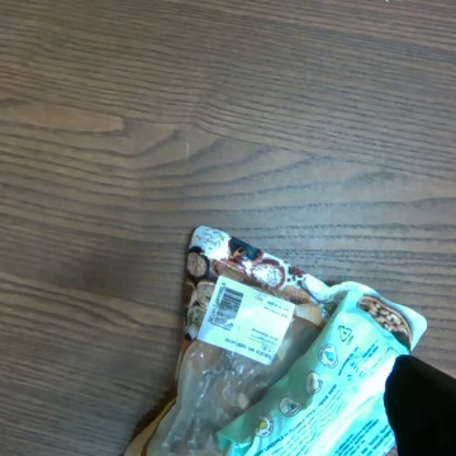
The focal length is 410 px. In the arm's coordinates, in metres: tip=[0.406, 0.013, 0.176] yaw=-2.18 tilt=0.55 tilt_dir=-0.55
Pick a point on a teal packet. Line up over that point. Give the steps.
Teal packet: at (318, 416)
Going straight down, the gripper lands at: (192, 309)
Offset right in the image ≈ 0.069 m
Offset up in the image ≈ -0.055 m
Image right, in the arm's axes = (cos(yaw), sin(yaw)) = (cos(-2.18), sin(-2.18)) = (-0.572, -0.820)
Image up, in the arm's axes = (-sin(yaw), cos(yaw)) = (0.820, -0.572)
Move = offset right × image right + offset up × image up = 0.069 × (-0.572, -0.820) + (-0.055) × (0.820, -0.572) = (-0.085, -0.025) m
Goal = tip + move = (0.406, 0.013) + (-0.085, -0.025) = (0.321, -0.012) m
Distance to move = √((-0.085)² + (-0.025)²) = 0.089 m
Already lined up (within 0.02 m)? 0.089 ≥ 0.02, so no
